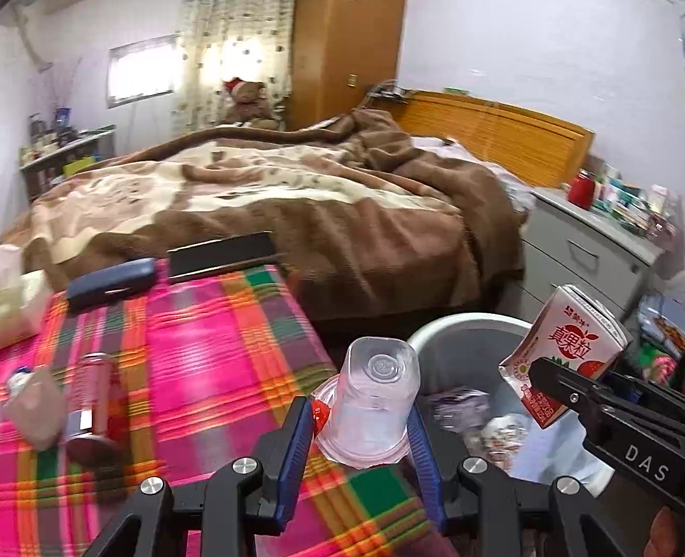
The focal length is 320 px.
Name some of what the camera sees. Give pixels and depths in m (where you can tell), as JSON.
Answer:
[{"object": "wide bed", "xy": [273, 203], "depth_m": 0.677}, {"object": "slatted orange wooden headboard", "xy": [495, 135], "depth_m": 1.204}, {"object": "brown teddy bear", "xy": [249, 104], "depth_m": 2.196}, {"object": "tall orange wooden wardrobe", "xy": [350, 37]}, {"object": "patterned curtain", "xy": [236, 42]}]

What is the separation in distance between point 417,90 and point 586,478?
1957 millimetres

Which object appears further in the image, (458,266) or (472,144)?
(472,144)

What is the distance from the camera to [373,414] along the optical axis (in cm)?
11.1

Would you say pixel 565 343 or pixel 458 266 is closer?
pixel 565 343

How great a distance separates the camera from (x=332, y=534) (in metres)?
0.151

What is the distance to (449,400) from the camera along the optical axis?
32.8cm

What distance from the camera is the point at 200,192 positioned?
0.858 metres

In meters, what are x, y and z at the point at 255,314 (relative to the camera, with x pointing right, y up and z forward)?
(-0.093, -0.036, 0.329)

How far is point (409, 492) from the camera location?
0.179 m

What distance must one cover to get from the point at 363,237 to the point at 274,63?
226.2cm

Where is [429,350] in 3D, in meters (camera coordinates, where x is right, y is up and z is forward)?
(0.089, -0.073, 0.314)

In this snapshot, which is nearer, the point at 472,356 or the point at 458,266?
the point at 472,356

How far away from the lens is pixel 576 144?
0.874 metres

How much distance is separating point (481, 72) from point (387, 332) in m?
1.422

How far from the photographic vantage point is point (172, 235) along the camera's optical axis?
0.538 meters

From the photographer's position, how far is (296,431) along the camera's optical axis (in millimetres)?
89

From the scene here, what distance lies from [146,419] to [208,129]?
4.998 feet
